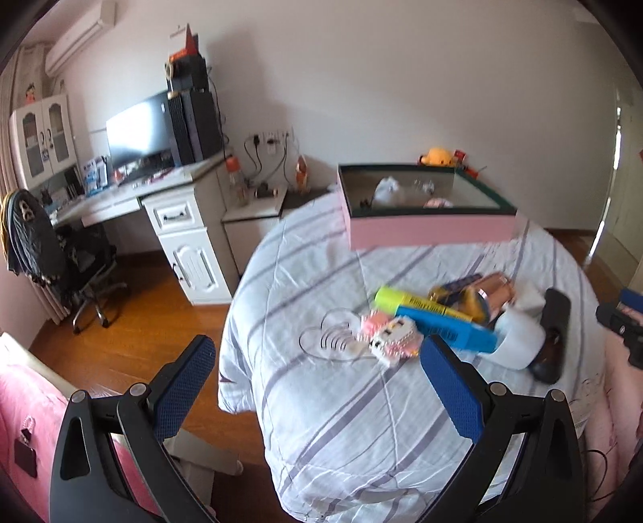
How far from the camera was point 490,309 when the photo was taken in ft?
0.597

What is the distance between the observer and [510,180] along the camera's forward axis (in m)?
1.311

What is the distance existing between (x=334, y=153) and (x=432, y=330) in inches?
51.65

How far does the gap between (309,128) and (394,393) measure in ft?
4.477

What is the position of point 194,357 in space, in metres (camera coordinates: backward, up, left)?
(-0.085, -0.037, 0.048)

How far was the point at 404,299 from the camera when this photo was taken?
0.753 ft

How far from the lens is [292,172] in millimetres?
1370

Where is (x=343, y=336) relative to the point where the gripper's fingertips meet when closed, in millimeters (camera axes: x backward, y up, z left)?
(-87, -30, -26)

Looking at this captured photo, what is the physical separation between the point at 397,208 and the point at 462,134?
140.2cm

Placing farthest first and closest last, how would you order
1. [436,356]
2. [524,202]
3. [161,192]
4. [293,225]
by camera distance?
[524,202] → [161,192] → [293,225] → [436,356]

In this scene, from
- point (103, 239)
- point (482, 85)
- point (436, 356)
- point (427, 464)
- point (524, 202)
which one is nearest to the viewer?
point (436, 356)

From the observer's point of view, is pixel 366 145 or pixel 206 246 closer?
pixel 206 246

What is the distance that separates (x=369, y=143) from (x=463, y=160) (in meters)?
0.646

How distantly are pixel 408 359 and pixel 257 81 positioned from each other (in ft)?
4.727

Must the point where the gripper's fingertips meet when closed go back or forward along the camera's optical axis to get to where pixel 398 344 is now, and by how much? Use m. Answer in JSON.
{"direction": "forward", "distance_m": 0.049}

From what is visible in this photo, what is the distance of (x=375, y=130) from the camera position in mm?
1222

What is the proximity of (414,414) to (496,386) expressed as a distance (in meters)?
0.111

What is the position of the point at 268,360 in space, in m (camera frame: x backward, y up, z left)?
(-0.207, -0.085, 0.042)

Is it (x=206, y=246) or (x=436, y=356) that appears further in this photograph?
(x=206, y=246)

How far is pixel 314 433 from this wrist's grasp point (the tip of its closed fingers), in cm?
9.6

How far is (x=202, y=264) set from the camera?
3.654ft

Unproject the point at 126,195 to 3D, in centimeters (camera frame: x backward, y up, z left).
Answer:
(-87.7, 32.4, 88.5)

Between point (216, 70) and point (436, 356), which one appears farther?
point (216, 70)

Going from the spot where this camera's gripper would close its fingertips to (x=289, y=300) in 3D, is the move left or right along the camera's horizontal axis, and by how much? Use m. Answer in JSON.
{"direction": "left", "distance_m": 0.028}

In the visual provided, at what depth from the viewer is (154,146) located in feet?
3.564

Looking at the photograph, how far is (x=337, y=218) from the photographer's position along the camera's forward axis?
1.333 feet

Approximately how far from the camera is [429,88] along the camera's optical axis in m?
1.042
